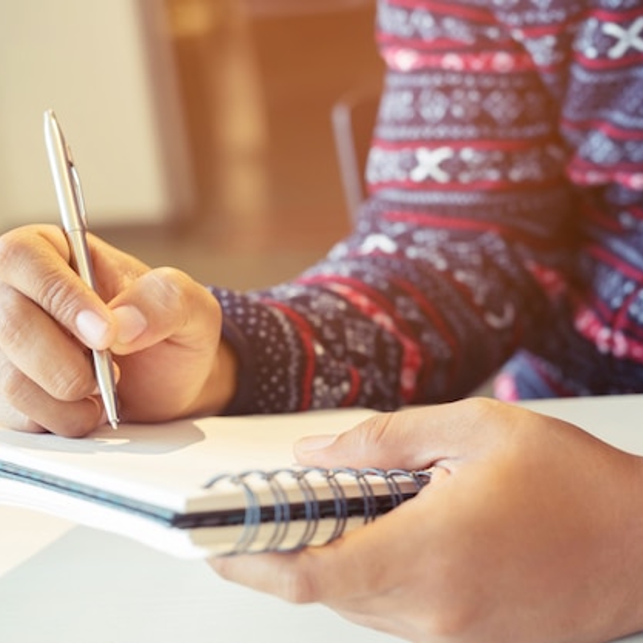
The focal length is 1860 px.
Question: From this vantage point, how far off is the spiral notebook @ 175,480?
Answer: In this image, the depth of the spiral notebook @ 175,480 is roughly 64.6 centimetres.

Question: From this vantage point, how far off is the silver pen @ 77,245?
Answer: In this image, the depth of the silver pen @ 77,245 is roughly 76.4 centimetres.

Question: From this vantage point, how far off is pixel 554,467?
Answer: In this image, the depth of pixel 554,467 is roughly 66.4 centimetres.

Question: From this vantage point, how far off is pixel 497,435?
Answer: In this image, the depth of pixel 497,435 is roughly 66.9 centimetres.

